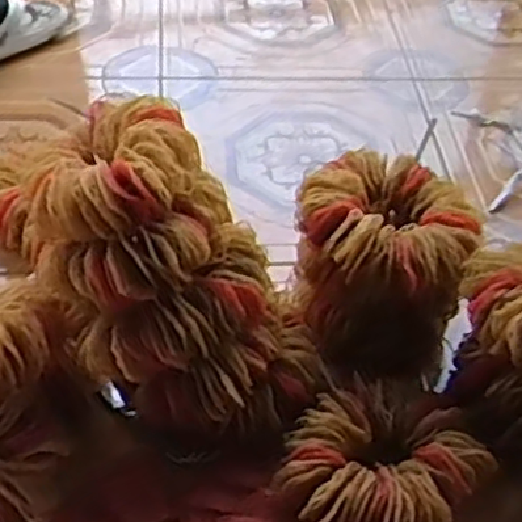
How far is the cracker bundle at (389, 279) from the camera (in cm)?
85.4
